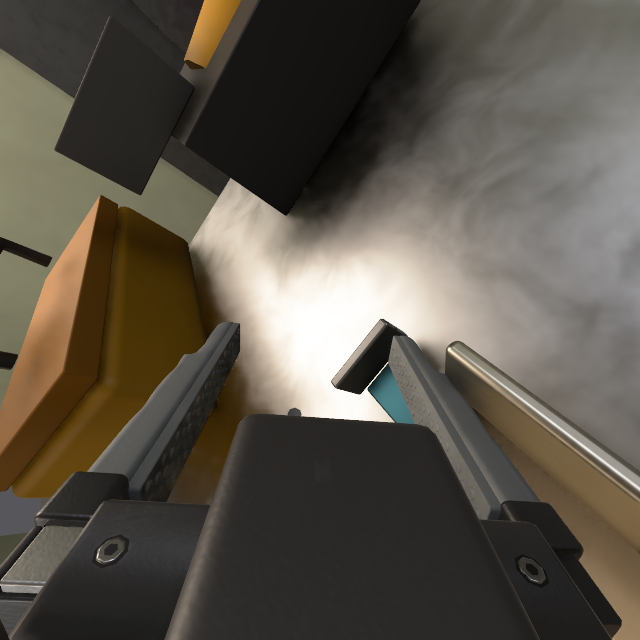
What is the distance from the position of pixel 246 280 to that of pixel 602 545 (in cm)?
36.9

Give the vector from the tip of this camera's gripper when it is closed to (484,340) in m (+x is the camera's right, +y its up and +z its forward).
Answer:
(0.102, 0.000, 0.022)

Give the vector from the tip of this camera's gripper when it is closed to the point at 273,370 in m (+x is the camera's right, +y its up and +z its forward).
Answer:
(-0.043, -0.037, 0.139)

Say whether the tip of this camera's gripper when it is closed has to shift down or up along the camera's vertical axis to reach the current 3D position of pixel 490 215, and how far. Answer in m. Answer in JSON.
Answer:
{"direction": "up", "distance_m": 0.083}

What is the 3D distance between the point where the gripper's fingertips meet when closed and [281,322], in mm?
160

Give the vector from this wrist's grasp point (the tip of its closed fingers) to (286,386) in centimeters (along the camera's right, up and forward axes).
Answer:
(-2.9, -4.9, 12.0)

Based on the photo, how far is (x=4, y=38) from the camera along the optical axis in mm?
1212

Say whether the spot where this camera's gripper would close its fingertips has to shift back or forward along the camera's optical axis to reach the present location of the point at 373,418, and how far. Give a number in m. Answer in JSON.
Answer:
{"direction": "forward", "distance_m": 0.053}

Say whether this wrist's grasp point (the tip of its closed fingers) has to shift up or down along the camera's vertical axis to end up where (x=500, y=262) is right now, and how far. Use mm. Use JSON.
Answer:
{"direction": "up", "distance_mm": 49}

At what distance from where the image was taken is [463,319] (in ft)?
0.664

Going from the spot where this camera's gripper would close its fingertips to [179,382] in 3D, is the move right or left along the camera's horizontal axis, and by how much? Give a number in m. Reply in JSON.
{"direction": "left", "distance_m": 0.046}

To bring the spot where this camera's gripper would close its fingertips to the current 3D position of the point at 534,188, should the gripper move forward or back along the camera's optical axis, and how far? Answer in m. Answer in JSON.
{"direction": "forward", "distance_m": 0.031}

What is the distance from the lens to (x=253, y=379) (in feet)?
1.059

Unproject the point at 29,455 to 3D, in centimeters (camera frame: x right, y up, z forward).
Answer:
(-26.3, -12.3, 28.4)

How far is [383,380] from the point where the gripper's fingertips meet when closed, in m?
0.062

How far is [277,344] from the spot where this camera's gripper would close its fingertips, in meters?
0.154

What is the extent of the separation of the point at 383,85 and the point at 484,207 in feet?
0.716

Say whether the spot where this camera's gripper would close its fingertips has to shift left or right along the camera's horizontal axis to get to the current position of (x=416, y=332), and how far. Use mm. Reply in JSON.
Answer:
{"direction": "right", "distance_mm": 70}

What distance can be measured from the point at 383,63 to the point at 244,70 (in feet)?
0.549

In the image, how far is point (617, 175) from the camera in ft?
0.567
